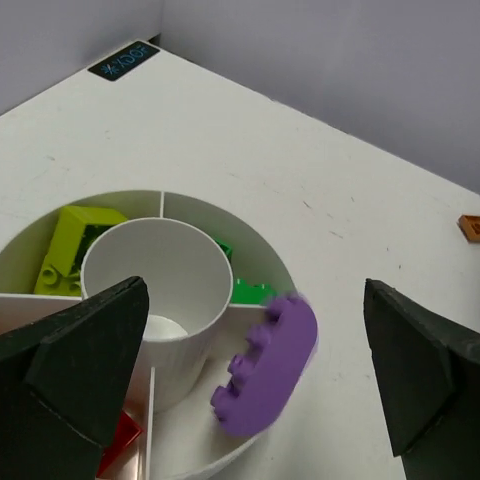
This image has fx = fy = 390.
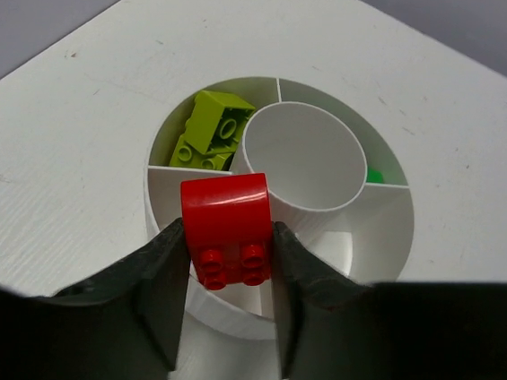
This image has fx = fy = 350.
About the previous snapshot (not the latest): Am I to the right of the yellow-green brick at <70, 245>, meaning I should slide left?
yes
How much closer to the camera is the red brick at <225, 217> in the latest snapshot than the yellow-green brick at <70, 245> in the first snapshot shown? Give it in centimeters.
7.1
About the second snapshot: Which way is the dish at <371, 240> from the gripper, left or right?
right
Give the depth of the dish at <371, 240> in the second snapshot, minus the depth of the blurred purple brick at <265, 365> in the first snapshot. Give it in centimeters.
5.5
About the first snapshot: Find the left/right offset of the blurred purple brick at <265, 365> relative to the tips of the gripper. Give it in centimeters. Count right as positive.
0.5
